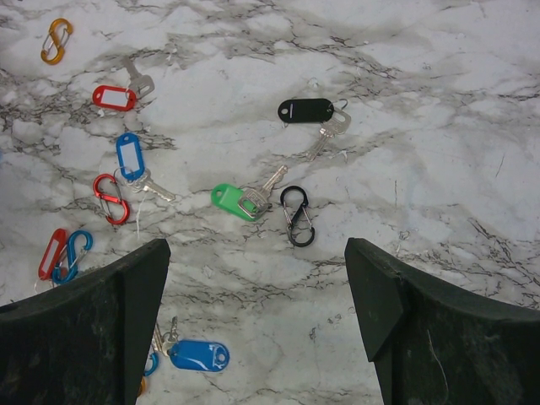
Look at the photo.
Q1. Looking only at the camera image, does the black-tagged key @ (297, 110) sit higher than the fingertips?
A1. Yes.

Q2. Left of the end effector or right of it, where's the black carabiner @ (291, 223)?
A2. Right.

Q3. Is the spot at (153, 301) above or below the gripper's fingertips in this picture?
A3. Below.

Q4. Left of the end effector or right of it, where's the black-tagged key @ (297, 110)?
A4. Right.

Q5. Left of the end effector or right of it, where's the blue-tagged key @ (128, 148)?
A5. Left.

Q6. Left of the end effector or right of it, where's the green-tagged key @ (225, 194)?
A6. Left.

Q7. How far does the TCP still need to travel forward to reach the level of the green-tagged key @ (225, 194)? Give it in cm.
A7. Around 10.9 centimeters.

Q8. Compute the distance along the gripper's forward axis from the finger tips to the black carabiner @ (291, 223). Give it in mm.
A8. Around 82 millimeters.

